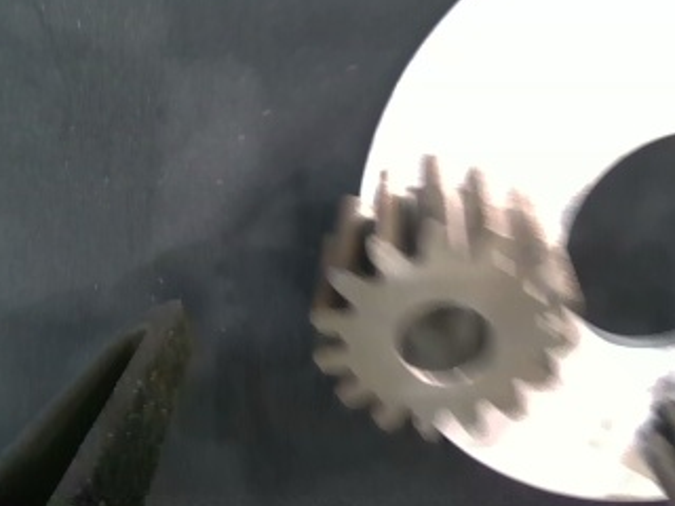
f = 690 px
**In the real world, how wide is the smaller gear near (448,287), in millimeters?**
40 millimeters

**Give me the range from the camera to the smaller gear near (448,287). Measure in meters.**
0.106 meters

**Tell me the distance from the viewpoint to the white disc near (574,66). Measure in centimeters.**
13.6 centimeters

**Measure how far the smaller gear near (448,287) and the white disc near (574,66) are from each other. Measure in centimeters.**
6.3 centimeters

